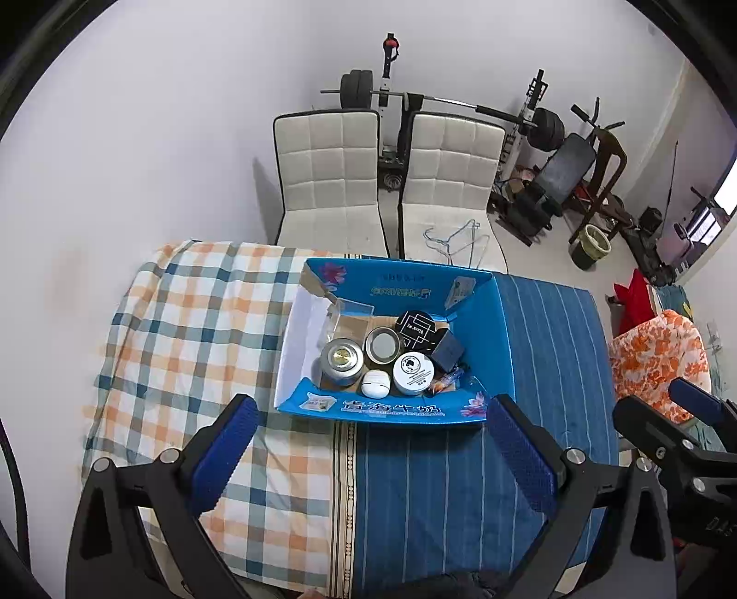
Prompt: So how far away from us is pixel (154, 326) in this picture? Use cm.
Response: 47.5

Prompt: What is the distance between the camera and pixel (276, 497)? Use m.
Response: 0.364

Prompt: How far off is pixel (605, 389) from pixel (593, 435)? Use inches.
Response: 4.7

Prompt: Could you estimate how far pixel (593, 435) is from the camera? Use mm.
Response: 417

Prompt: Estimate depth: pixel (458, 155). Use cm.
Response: 94.7

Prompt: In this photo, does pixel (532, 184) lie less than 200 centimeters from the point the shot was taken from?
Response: Yes.

